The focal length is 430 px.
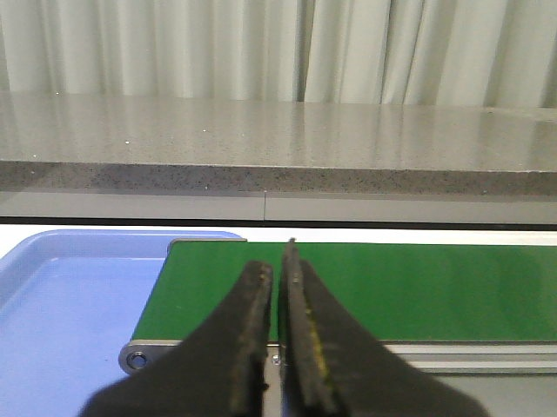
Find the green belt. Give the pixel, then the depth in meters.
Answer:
(365,290), 0.366 meters

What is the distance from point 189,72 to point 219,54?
91 millimetres

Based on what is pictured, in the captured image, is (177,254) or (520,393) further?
(177,254)

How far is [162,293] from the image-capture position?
355mm

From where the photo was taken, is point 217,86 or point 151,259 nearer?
point 151,259

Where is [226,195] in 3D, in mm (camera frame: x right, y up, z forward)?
(-76, -8, 617)

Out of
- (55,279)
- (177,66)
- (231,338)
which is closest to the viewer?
(231,338)

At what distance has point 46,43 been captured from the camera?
41.40 inches

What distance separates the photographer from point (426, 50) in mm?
1097

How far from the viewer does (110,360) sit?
14.66 inches

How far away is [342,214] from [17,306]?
41.5 cm

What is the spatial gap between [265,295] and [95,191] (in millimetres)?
573

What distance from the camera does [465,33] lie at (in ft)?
3.533

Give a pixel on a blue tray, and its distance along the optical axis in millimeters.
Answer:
(61,305), 442 millimeters

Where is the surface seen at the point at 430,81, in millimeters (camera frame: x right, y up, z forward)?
(397, 284, 1128)

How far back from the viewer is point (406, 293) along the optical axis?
14.29 inches

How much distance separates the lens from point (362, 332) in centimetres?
7.9

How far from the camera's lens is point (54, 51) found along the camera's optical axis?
1.060 m
